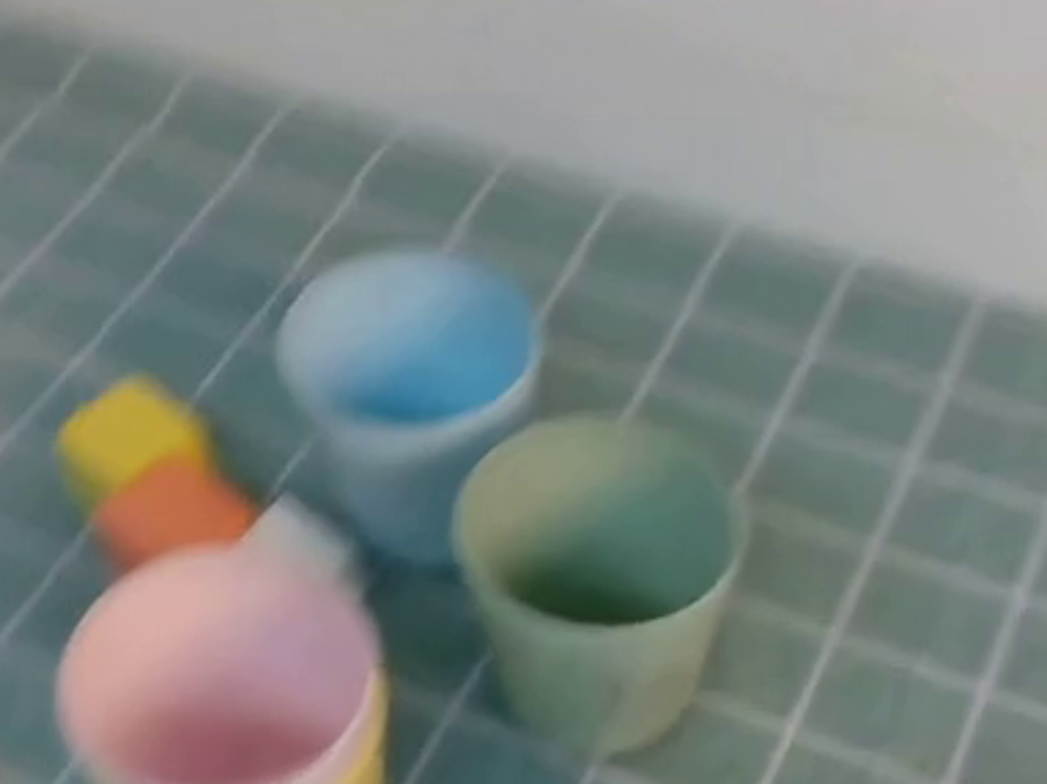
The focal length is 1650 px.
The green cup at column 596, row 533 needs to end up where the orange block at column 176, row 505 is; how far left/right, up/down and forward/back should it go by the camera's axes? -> left 0.132 m, then up 0.009 m, then forward 0.013 m
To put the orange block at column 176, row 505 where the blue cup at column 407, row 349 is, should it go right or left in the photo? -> right
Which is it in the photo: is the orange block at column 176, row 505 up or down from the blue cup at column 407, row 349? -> down
